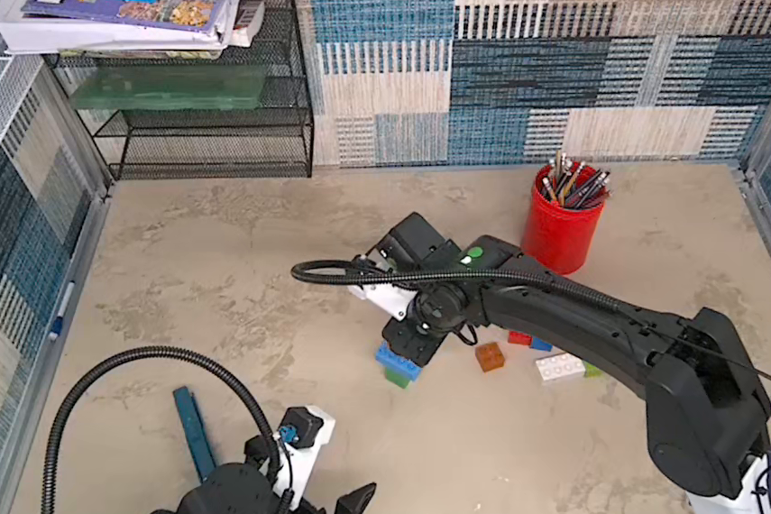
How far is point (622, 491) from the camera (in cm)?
87.1
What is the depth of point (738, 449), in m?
0.543
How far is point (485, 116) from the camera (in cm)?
119.2
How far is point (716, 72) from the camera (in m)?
1.132
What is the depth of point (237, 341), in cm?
101.6
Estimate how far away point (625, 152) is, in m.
1.268
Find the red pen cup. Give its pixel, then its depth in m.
(565, 203), 1.046 m
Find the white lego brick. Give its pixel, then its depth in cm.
(559, 366), 96.2 cm
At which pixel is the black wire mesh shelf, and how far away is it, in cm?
(237, 108), 96.1 cm
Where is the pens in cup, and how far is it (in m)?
(574, 184), 1.038 m
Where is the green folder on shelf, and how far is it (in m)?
(89, 87), 1.009 m
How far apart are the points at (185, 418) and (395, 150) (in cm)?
59.1
